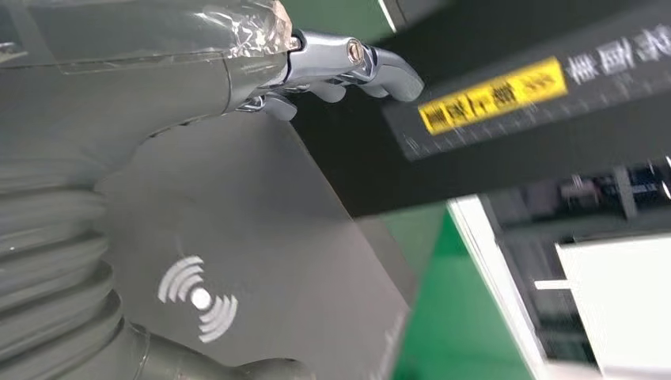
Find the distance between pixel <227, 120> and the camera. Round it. Around 0.27 meters
